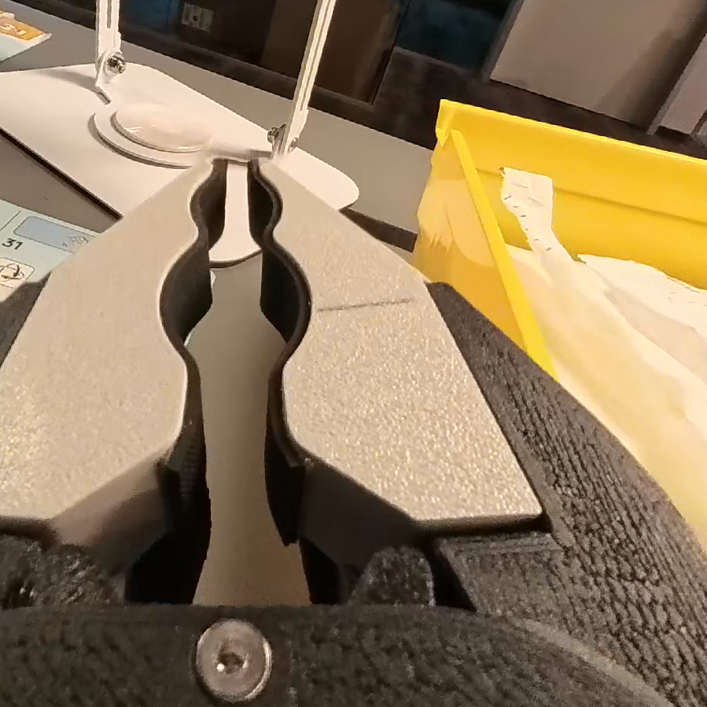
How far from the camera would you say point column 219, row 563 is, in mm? 191
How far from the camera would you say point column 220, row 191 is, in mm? 124
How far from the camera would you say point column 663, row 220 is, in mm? 291
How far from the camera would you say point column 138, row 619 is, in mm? 56
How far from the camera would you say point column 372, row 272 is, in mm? 100
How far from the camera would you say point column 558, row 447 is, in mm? 80
